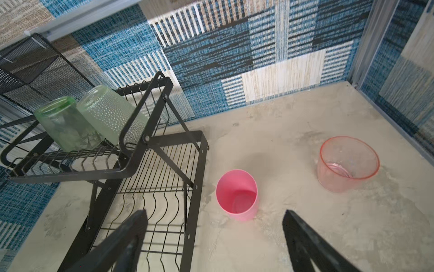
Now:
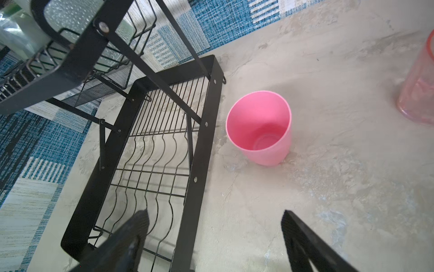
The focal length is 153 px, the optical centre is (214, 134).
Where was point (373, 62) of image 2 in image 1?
[303, 147]
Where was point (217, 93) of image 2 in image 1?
[204, 159]
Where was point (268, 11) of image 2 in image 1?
[238, 99]
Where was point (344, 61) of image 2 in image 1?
[287, 144]
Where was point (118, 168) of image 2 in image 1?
[102, 227]
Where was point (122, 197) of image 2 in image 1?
hidden
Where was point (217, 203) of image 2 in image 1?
[205, 257]
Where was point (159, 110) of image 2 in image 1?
[149, 168]
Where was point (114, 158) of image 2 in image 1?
[99, 216]
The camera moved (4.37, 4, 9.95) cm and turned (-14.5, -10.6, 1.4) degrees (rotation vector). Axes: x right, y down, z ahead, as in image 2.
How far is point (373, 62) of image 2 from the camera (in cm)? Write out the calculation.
Match in image 1: (303, 147)
Lens distortion: small, but non-square pixels can throw off triangulation
Depth ~ 24.8 cm
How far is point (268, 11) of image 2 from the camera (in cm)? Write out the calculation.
Match in image 1: (238, 99)
Lens distortion: small, but non-square pixels can throw off triangulation
Depth ~ 40.1 cm
